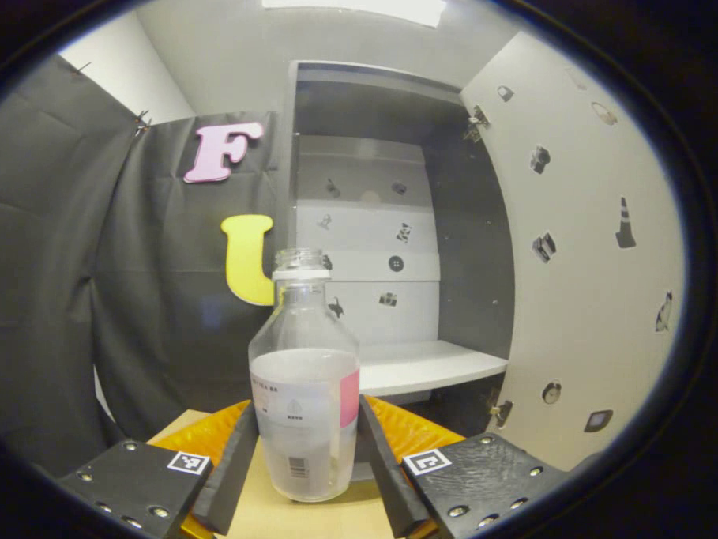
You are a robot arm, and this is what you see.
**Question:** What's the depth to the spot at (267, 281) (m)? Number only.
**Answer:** 0.705

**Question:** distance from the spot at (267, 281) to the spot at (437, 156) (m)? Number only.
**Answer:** 0.639

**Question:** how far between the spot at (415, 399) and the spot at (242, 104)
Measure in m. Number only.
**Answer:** 3.068

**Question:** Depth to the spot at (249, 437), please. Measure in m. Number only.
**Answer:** 0.092

